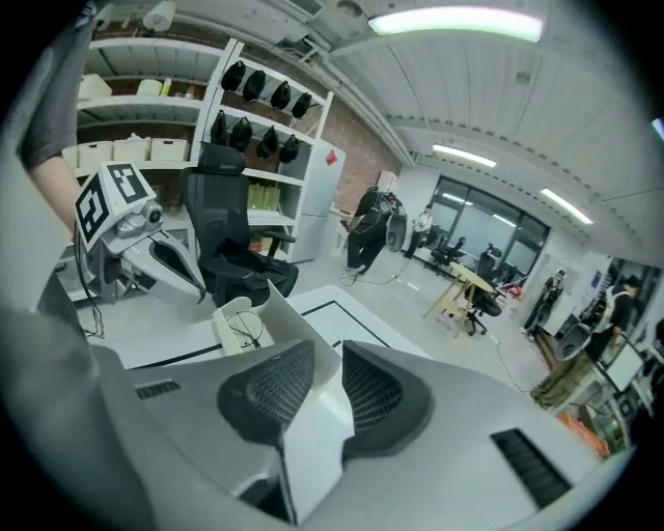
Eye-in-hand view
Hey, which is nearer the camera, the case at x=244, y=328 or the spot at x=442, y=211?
The case at x=244, y=328 is nearer.

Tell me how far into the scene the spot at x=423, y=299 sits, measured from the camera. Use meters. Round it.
About 2.21 m.

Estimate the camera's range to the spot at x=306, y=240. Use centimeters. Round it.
About 201 cm.

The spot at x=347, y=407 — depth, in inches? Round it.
Around 6 in.

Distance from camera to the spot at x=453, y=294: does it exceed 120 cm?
Yes.

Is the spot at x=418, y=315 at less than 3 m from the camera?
Yes.

